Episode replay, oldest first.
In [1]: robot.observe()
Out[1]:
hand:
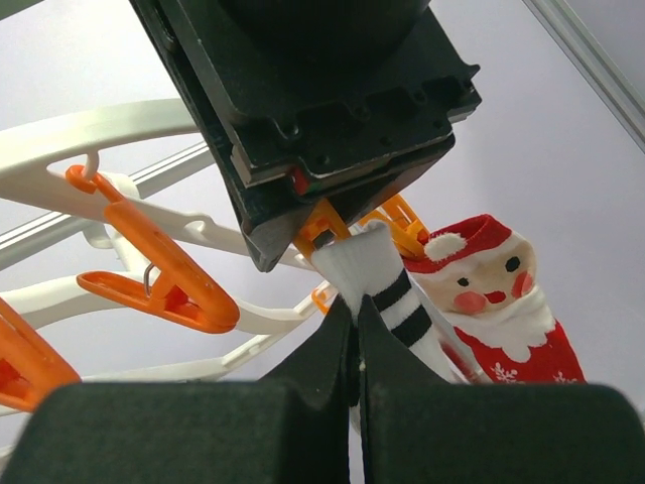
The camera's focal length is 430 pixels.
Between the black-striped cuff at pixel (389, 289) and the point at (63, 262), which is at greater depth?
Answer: The point at (63, 262) is the more distant one.
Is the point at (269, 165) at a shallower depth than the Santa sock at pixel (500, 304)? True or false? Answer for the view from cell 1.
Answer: True.
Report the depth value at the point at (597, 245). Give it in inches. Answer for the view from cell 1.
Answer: Close to 23.4 in.
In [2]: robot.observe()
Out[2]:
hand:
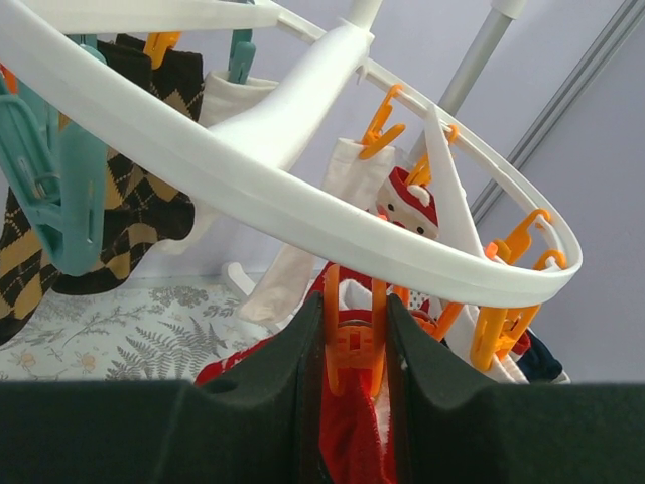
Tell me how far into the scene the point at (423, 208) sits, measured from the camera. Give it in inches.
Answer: Roughly 15.8 in.
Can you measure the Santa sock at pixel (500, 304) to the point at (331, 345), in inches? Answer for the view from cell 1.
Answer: My estimate is 5.8 in.
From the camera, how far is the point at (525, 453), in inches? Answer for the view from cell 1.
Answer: 1.1 in or so.
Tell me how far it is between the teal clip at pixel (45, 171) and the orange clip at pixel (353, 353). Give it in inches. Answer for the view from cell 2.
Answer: They're about 5.2 in apart.
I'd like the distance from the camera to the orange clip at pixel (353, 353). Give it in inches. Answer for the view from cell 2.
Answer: Roughly 5.7 in.
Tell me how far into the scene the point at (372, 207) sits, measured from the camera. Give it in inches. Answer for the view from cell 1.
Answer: 6.4 in.
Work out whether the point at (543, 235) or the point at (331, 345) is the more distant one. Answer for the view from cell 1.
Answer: the point at (543, 235)
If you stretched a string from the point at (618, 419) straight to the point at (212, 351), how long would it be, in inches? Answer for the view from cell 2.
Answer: It comes to 24.4 in.
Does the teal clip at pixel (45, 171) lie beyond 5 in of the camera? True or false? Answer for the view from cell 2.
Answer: True.
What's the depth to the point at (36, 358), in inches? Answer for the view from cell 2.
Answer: Looks like 20.1 in.
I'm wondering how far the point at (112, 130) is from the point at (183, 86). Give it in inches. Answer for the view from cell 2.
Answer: 11.4 in or so.
